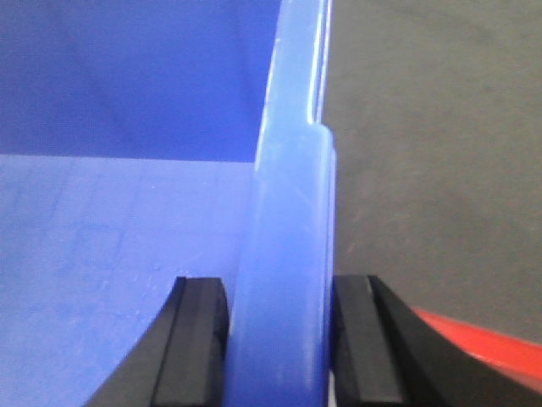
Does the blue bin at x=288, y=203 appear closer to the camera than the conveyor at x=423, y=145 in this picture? Yes
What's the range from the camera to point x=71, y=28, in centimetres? 23.4
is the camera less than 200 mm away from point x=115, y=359 No
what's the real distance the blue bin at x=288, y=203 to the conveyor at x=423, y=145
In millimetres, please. 479
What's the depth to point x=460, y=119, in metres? 0.572
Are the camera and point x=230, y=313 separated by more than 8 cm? Yes
